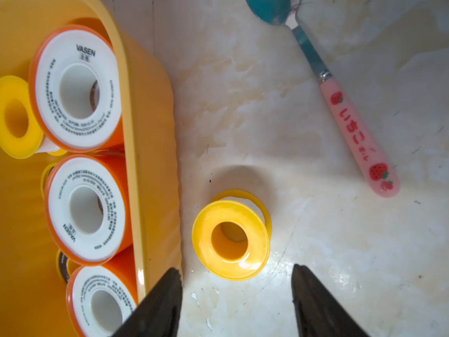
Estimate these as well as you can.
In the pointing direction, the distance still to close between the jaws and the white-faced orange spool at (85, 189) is 5.5 cm.
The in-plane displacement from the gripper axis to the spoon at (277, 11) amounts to 2.6 cm to the right and 11.8 cm up.
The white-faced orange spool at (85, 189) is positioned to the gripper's left.
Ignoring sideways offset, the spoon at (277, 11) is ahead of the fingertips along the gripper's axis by 10.4 cm.
